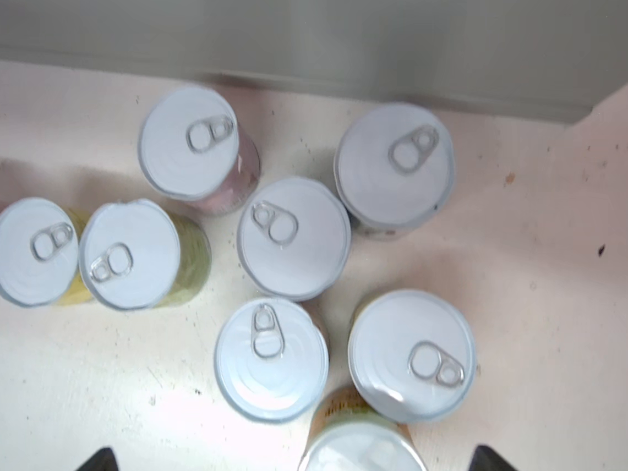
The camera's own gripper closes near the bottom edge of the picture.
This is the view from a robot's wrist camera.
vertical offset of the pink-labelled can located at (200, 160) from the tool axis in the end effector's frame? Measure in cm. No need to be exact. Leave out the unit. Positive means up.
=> 3
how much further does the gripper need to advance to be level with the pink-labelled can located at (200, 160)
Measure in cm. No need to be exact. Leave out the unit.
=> 19
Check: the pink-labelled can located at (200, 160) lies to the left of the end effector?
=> yep
